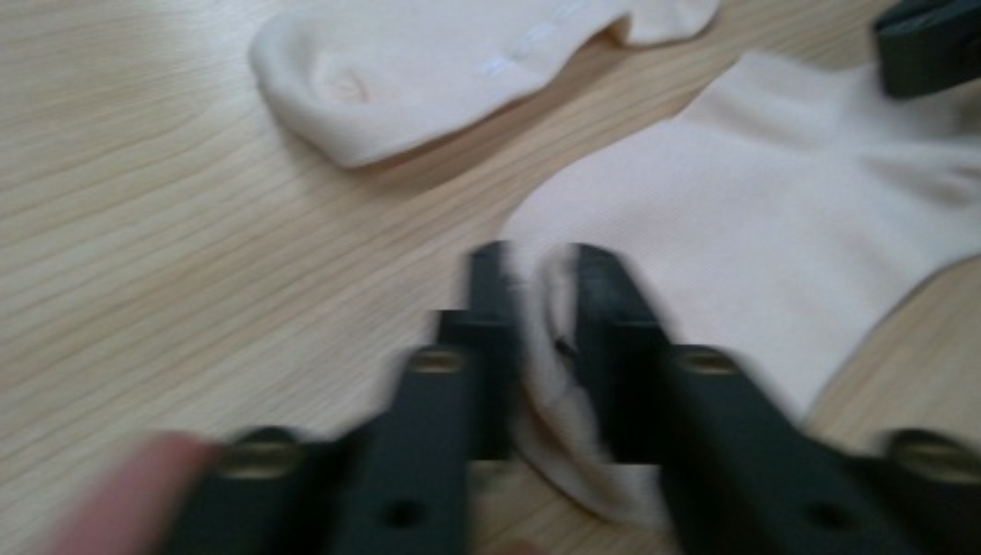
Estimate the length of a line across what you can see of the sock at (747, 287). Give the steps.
Physical size ≈ 8.6 cm
Edge pixels: (630, 138), (824, 386)
Size in the image = √((824 − 630)² + (386 − 138)²) = 315 px
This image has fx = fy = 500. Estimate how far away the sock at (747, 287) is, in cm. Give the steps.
Depth = focal length × physical size / size in the image = 500 × 8.6 / 315 = 13.7 cm
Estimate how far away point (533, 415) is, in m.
0.093
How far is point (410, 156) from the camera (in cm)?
14.6
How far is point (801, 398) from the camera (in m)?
0.101
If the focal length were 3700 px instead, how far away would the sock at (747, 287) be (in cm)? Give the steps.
Depth = focal length × physical size / size in the image = 3700 × 8.6 / 315 = 101.0 cm
